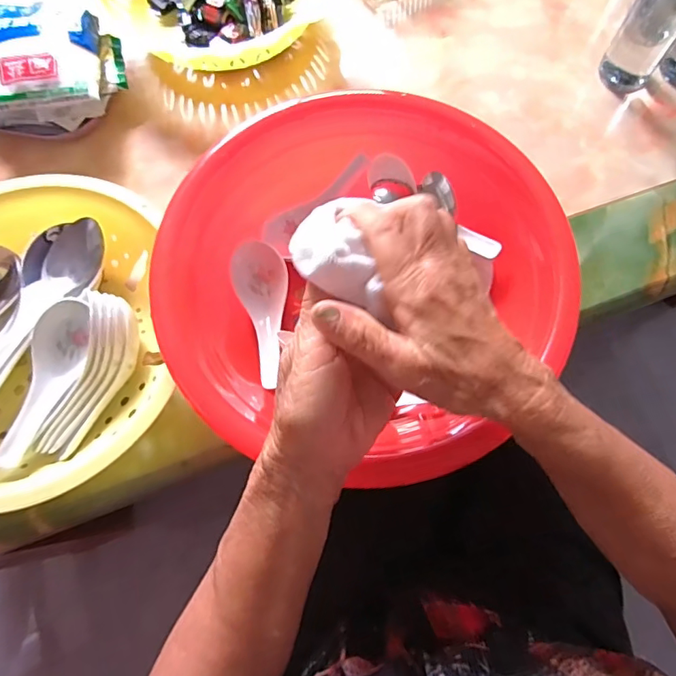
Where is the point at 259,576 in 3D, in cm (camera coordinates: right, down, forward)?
(-3.9, 12.3, 27.0)

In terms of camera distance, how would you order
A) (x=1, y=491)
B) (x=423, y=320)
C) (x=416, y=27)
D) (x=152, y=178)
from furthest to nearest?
(x=416, y=27) → (x=152, y=178) → (x=1, y=491) → (x=423, y=320)

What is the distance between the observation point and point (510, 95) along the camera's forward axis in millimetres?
497

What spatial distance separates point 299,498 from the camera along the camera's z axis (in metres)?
0.270

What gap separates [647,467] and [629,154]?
0.352 meters

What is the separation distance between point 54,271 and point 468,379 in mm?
365

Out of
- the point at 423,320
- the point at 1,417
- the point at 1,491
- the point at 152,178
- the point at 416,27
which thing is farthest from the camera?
the point at 416,27

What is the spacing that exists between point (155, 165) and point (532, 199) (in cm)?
36.1

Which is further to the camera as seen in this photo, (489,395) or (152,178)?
(152,178)

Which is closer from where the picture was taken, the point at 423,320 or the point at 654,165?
the point at 423,320

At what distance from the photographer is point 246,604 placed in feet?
0.888

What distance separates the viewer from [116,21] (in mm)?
505

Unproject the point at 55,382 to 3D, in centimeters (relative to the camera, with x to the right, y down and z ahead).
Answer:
(-22.0, 3.3, 41.1)

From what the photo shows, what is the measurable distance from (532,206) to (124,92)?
41.7cm

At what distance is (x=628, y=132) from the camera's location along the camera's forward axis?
47.8 centimetres

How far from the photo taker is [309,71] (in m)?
0.557

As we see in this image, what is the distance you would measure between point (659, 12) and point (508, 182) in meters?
0.240

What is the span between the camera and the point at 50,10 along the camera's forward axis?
1.616ft

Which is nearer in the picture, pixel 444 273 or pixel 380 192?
pixel 444 273

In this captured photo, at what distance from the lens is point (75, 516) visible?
1.364 feet

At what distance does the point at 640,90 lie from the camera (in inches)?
19.14

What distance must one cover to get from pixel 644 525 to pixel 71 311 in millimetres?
419

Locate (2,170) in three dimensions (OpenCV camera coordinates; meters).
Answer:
(-0.329, -0.168, 0.503)
